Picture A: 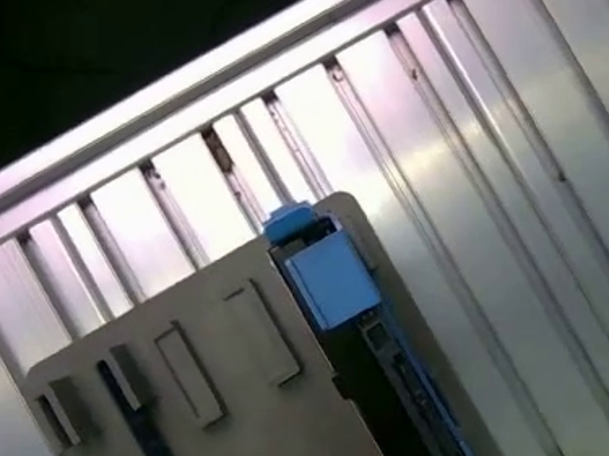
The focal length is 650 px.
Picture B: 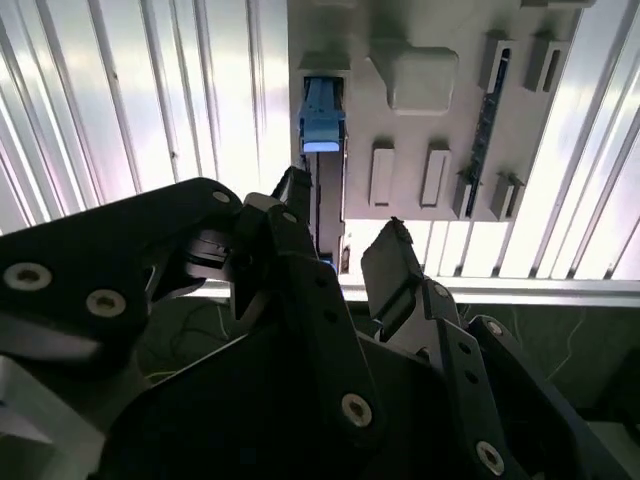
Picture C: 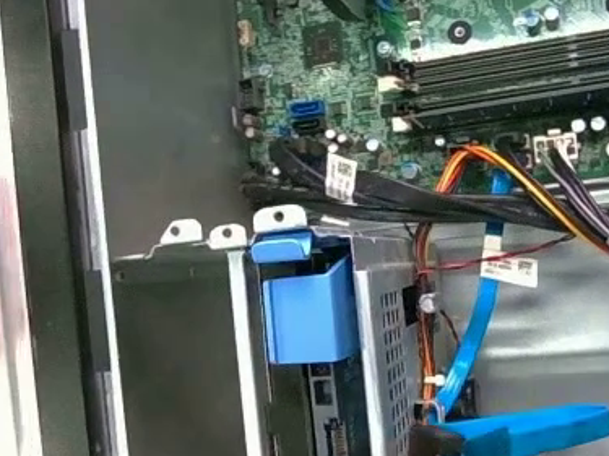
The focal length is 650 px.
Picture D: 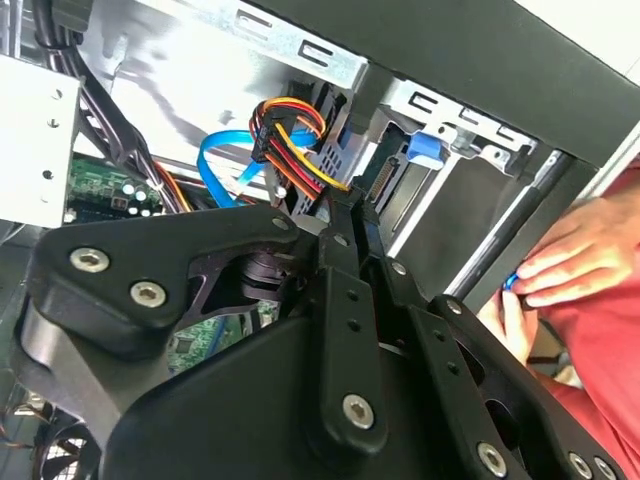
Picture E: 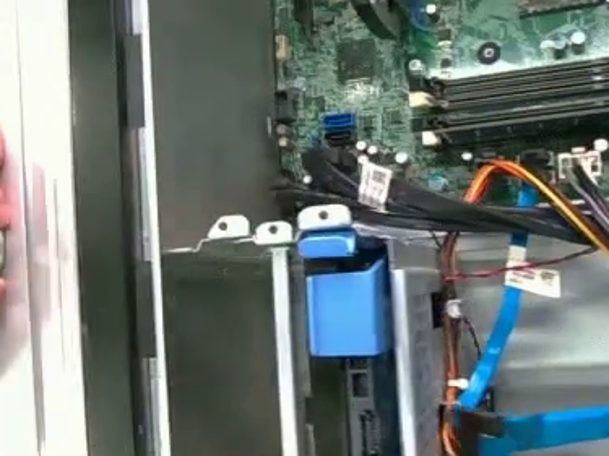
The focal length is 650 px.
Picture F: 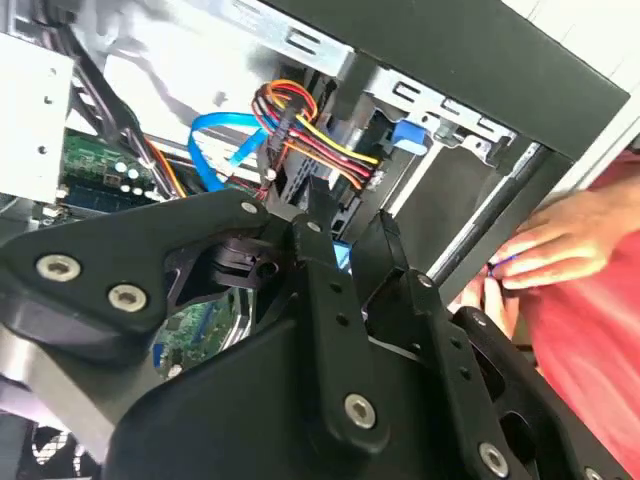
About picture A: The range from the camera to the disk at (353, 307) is 20 centimetres.
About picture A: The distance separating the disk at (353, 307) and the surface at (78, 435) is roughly 21 centimetres.
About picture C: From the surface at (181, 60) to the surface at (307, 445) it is 18 centimetres.
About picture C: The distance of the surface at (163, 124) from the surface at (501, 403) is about 21 centimetres.
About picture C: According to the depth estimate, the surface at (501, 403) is 32 centimetres from the camera.
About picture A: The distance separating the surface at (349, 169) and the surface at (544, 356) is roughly 15 centimetres.
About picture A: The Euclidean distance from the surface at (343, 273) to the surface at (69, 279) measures 23 centimetres.
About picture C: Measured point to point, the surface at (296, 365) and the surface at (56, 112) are 11 centimetres apart.
